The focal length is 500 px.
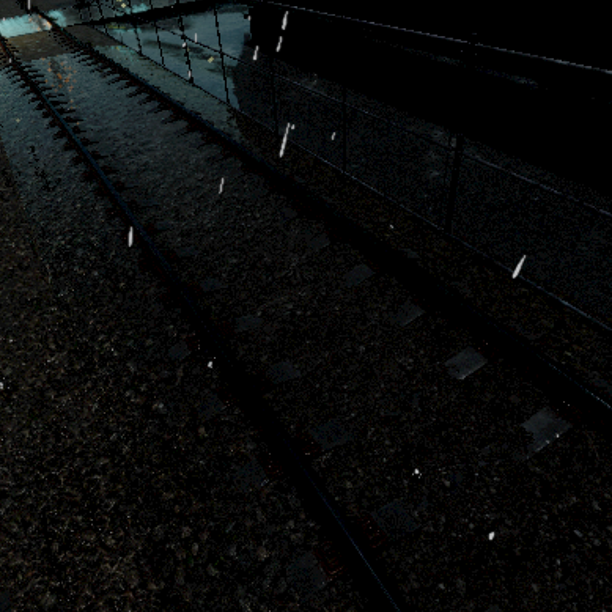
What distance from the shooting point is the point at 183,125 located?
30.3ft

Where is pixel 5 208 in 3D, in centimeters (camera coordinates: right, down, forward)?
(-460, -149, 723)

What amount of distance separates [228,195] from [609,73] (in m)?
4.56

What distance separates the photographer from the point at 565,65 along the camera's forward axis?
4.08 metres

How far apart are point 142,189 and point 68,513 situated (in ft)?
16.5

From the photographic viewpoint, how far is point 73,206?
23.1 feet

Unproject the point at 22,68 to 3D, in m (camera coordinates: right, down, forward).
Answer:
(-8.25, -6.90, 13.70)

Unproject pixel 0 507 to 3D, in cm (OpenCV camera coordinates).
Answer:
(-221, 144, 348)

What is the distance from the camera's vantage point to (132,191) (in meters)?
7.26

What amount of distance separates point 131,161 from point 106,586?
6702mm

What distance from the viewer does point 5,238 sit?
6.52 metres

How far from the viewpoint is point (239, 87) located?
11.3 m

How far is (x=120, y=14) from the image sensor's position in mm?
19635

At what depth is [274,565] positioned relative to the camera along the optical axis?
10.4ft

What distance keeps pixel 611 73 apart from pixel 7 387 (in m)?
5.54

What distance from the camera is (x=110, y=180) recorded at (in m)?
7.58
